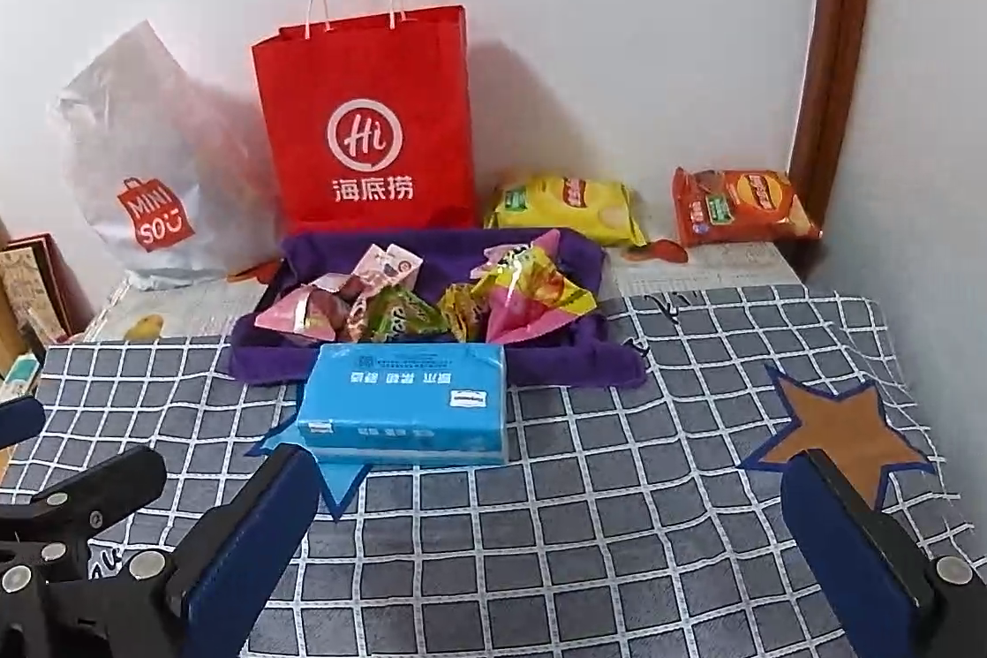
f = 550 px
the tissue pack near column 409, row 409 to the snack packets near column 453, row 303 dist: 13.0 cm
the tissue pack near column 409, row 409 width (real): 9.4 cm
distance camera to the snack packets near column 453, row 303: 48.2 cm
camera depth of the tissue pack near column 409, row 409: 37.6 cm
